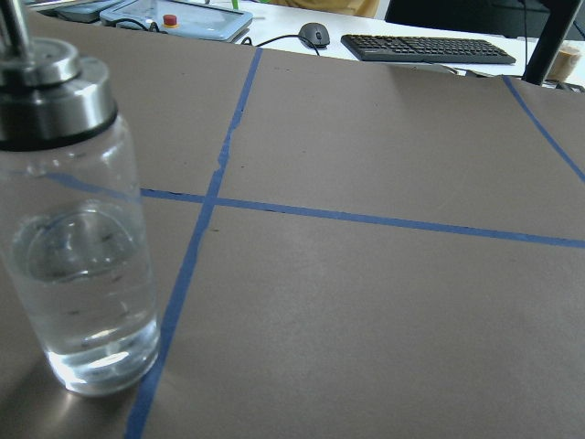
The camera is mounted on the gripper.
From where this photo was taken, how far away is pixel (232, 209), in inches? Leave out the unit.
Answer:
14.3
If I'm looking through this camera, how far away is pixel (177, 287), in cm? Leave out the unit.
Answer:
29.2
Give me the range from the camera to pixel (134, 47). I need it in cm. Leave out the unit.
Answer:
60.9
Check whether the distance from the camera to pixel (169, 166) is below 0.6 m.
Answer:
yes
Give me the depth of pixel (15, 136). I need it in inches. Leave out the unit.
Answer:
5.6
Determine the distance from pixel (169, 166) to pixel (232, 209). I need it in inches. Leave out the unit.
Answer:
3.3
